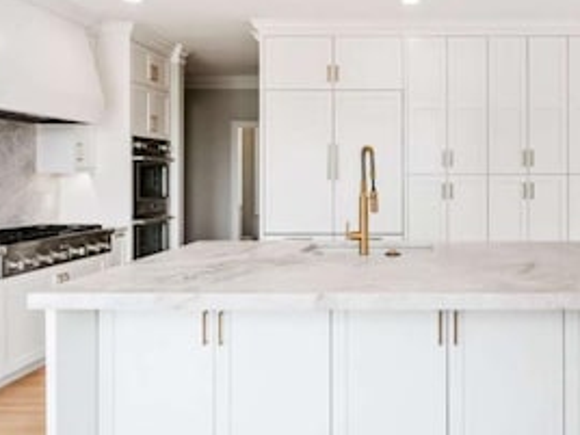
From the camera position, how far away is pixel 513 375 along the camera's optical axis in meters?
2.31

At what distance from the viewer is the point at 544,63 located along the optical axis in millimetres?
4718

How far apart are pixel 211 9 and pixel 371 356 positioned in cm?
328

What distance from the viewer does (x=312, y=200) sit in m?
5.20

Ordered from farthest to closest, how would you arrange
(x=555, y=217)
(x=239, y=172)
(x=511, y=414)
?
(x=239, y=172) → (x=555, y=217) → (x=511, y=414)

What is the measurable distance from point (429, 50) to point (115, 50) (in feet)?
8.37

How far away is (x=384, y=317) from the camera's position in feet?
7.86

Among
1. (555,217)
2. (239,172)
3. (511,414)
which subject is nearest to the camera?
(511,414)

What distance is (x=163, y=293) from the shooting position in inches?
85.9

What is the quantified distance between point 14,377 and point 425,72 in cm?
349

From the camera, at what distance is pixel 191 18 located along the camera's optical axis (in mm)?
5100

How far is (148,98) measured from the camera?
5.83 metres

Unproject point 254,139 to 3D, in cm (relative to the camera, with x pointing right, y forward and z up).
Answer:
(-41, 860, 105)

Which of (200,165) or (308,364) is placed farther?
(200,165)

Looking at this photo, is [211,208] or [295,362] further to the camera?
[211,208]

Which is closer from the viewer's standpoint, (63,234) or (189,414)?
(189,414)

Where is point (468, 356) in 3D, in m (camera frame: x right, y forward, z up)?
(0.68, 2.34, -0.52)

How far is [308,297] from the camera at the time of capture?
2089mm

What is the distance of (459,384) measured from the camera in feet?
7.72

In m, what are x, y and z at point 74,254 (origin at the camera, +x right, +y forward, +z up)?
(-1.45, 4.96, -0.23)

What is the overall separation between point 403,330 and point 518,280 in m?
0.48

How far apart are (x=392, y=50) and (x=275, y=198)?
152 centimetres

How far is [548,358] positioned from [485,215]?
110 inches
